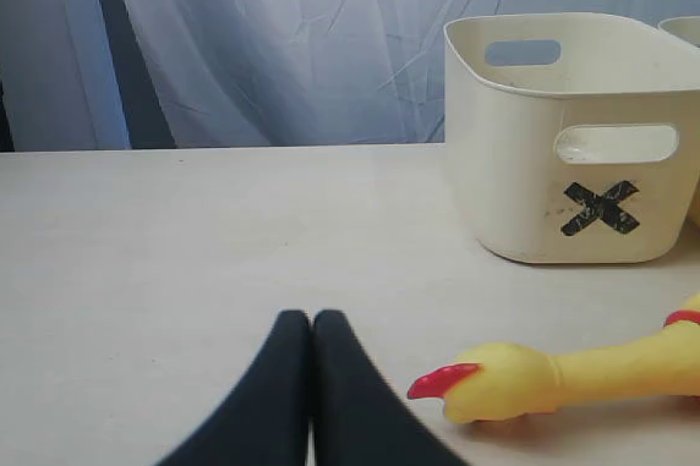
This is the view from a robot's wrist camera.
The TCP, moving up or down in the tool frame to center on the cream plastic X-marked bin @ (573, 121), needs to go 0.026 m down.
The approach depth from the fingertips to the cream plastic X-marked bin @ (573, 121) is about 0.292 m.
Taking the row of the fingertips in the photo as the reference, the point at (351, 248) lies above it.
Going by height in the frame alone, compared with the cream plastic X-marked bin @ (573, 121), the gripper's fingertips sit lower.
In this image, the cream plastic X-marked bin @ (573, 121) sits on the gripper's right.
